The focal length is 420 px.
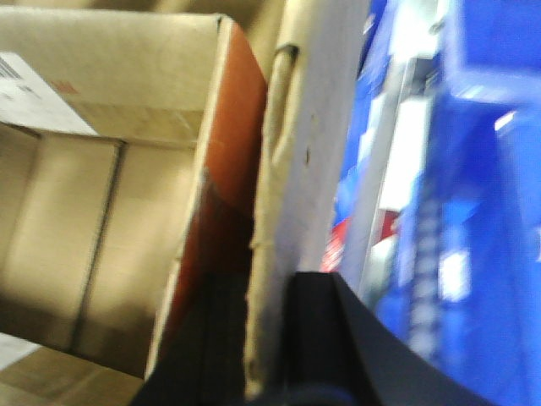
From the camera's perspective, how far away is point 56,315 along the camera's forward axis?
270mm

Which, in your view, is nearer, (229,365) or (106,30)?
(229,365)

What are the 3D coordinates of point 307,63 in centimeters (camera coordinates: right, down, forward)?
(0.8, -2.7, 9.0)

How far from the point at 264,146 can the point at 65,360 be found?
0.223m

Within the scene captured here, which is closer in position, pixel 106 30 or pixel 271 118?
pixel 271 118

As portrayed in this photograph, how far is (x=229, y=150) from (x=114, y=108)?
0.432 feet

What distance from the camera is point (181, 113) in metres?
0.221

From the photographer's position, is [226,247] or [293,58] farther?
[226,247]

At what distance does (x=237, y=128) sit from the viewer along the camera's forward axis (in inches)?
4.98

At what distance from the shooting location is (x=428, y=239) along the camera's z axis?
18.68 inches

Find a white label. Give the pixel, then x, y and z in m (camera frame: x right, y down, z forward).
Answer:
(34,93), at (-0.121, -0.048, 0.215)

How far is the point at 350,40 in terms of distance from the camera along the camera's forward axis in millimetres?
160

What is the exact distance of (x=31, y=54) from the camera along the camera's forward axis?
6.91 inches

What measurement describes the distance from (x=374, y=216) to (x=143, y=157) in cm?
33.8

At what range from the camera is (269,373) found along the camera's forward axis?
2.98 inches

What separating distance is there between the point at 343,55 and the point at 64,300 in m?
0.236

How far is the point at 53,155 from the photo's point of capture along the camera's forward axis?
30.3cm

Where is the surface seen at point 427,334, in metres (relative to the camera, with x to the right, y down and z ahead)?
(0.155, 0.145, 0.409)
